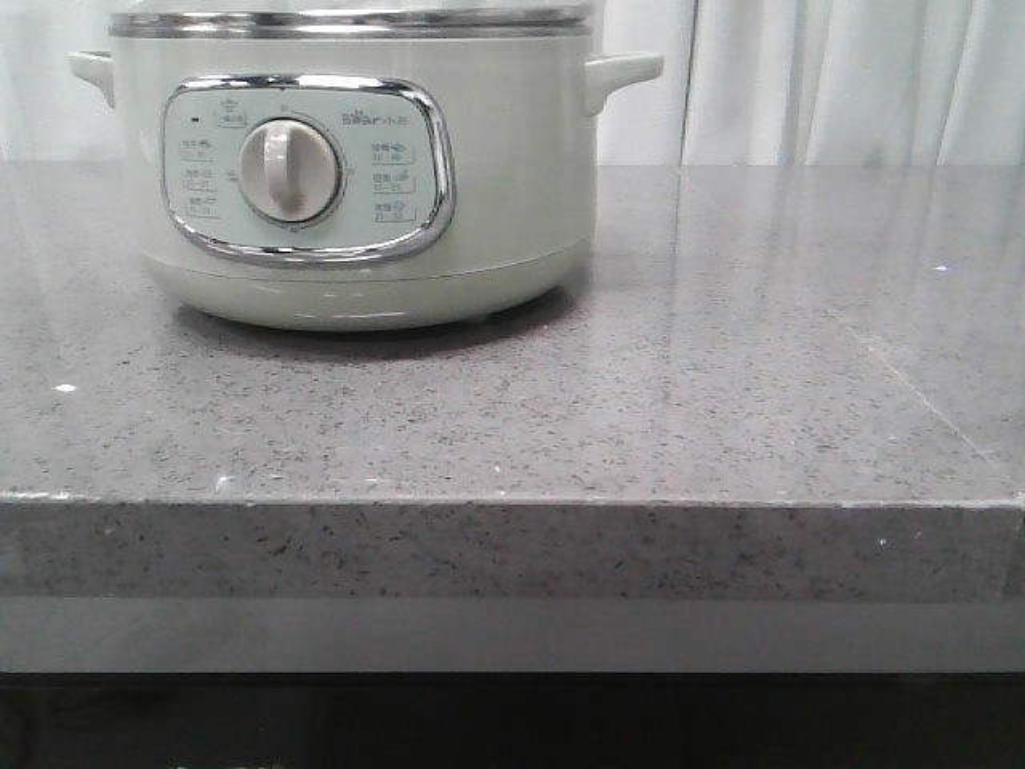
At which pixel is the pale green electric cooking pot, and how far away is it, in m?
(281, 183), 0.296 m
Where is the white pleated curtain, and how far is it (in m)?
(740, 82), 0.811 m
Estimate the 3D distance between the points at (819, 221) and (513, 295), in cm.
59.8
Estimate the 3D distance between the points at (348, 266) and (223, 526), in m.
0.123
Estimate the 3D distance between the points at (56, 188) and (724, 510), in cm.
85.9
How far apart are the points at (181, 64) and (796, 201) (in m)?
0.717
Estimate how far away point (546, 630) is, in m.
0.295
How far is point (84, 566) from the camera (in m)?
0.261
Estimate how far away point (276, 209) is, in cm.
31.1
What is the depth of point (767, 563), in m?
0.259
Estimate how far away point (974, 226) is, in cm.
85.3
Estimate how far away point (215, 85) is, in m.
0.311
